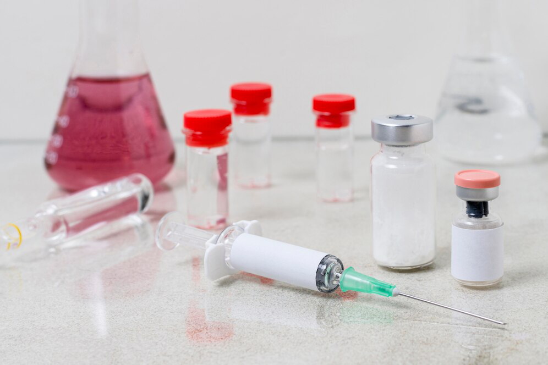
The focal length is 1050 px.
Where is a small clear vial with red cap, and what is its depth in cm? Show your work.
Position in the image: (207, 167)
Endpoints: (207, 109), (207, 228)
Size in pixels = 228 - 109 = 119 px
Real size ≈ 4.8 cm
Depth = focal length × real size / size in pixels = 1050 × 4.8 / 119 = 42.4 cm
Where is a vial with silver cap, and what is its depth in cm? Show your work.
Position in the image: (403, 192)
Endpoints: (401, 114), (404, 269)
Size in pixels = √((404 - 401)² + (269 - 114)²) = 155 px
Real size ≈ 5.3 cm
Depth = focal length × real size / size in pixels = 1050 × 5.3 / 155 = 35.9 cm
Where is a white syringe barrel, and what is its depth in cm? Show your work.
Position in the image: (276, 260)
Endpoints: (231, 248), (317, 270)
Size in pixels = √((317 - 231)² + (270 - 248)²) = 89 px
Real size ≈ 3.0 cm
Depth = focal length × real size / size in pixels = 1050 × 3.0 / 89 = 35.4 cm
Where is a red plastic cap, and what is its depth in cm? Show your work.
Position in the image: (477, 179)
Endpoints: (455, 178), (500, 180)
Size in pixels = √((500 - 455)² + (180 - 178)²) = 45 px
Real size ≈ 1.4 cm
Depth = focal length × real size / size in pixels = 1050 × 1.4 / 45 = 32.7 cm
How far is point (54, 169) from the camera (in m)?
0.458
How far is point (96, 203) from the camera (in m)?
0.421
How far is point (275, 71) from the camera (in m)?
0.544
